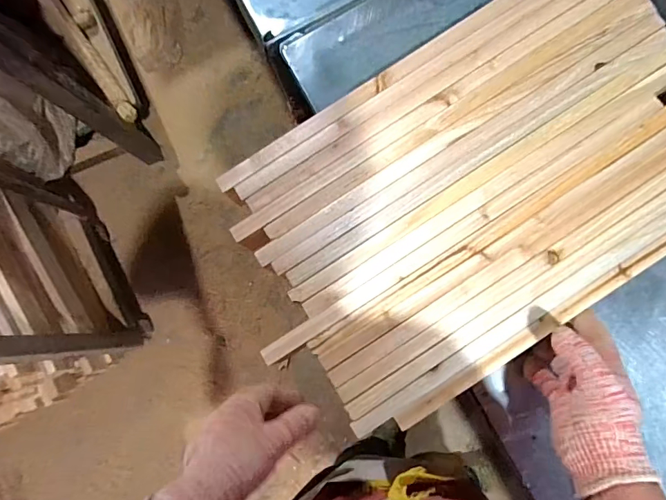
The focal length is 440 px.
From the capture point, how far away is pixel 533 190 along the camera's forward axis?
18.45 inches

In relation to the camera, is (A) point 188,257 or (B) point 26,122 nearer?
(B) point 26,122

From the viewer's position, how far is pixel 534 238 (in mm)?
460

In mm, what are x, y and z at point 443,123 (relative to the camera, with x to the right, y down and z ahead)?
(126, -139, 492)

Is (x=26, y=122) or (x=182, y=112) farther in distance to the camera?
(x=182, y=112)

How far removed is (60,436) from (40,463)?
0.323ft

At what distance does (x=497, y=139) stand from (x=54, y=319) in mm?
938

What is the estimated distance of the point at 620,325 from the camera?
19.38 inches

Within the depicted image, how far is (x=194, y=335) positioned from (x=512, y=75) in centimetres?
111.2

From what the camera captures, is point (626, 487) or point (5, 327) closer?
point (626, 487)

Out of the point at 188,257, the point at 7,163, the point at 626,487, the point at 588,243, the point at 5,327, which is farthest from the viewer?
the point at 188,257

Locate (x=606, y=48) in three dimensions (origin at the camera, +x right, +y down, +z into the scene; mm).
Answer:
(312, -226, 491)

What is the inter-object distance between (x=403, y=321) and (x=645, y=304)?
29.7 centimetres

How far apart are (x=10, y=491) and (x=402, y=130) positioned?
162.4 cm

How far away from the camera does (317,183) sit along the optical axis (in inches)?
19.42

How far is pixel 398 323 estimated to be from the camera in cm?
46.1

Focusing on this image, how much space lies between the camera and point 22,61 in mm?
900

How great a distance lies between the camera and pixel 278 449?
0.382 meters

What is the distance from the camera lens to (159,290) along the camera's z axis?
134.6cm

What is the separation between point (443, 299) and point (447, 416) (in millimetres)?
883

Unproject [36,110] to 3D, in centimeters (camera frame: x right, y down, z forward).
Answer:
(-70.1, -32.6, 113.2)

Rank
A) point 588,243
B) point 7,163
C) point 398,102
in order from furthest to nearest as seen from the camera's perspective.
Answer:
1. point 7,163
2. point 398,102
3. point 588,243

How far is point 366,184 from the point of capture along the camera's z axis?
489 mm
